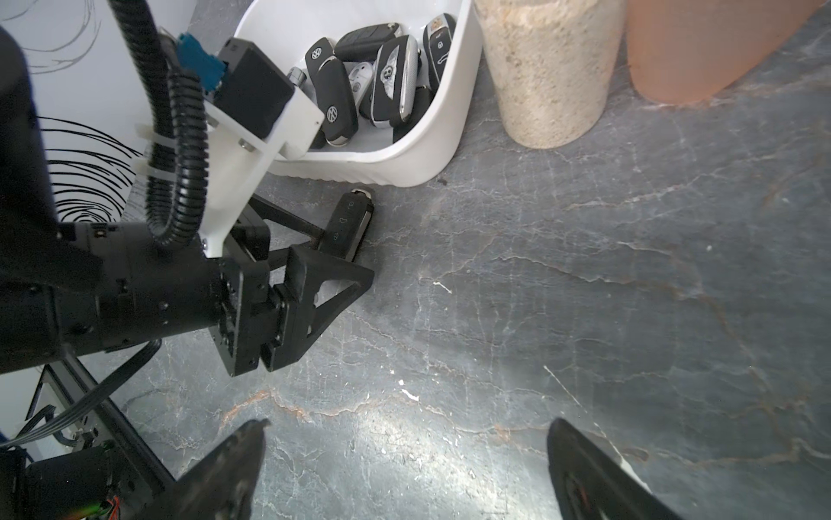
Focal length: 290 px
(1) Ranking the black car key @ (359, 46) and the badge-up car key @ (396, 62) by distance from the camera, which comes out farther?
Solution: black car key
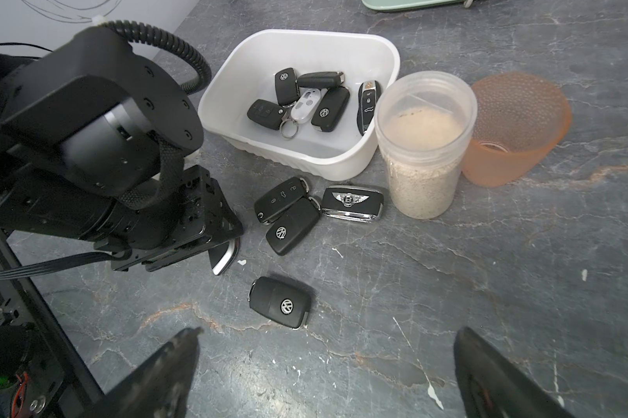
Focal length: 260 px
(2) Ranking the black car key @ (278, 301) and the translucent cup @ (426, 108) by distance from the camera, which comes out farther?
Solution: black car key
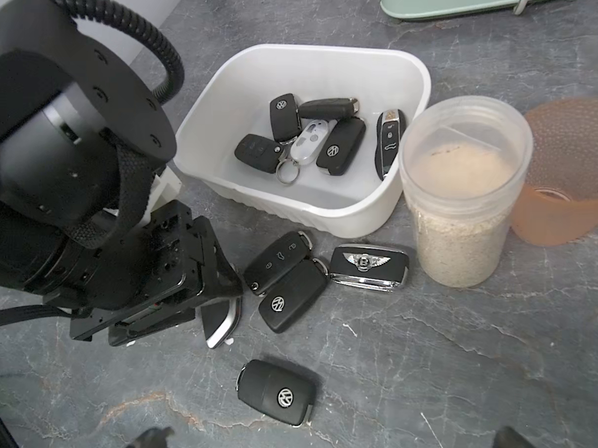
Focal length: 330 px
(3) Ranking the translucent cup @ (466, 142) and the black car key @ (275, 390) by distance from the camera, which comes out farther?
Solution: black car key
